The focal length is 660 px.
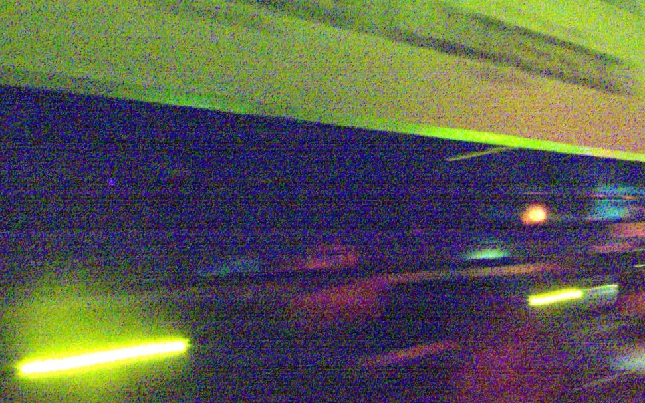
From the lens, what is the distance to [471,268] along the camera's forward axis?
428 cm

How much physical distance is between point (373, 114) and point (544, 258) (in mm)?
2418

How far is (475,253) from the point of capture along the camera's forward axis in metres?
3.72

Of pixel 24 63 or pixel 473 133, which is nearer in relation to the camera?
pixel 24 63

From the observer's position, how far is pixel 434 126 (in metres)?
2.98

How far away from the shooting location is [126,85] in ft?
6.90

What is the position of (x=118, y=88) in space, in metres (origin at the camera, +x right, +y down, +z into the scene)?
(-0.65, -0.35, 2.12)

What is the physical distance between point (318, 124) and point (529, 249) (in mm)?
2067

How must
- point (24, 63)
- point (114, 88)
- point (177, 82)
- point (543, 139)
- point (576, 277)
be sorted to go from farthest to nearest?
1. point (576, 277)
2. point (543, 139)
3. point (177, 82)
4. point (114, 88)
5. point (24, 63)

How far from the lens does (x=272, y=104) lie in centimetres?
244

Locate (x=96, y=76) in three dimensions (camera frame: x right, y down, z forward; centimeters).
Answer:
(-69, -37, 204)

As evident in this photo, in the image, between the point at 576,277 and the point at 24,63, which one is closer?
the point at 24,63

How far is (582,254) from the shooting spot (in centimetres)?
440

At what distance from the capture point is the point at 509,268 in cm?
453

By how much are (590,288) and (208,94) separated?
383 centimetres

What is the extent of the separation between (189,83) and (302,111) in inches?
17.9

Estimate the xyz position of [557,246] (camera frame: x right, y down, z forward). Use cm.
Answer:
(155, 28, 432)

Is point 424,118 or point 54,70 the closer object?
point 54,70

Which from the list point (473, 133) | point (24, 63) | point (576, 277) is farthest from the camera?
point (576, 277)

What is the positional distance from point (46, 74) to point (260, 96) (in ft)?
2.38

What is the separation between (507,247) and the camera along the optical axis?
12.9 ft

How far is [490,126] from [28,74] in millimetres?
2149

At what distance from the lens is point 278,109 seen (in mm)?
2484
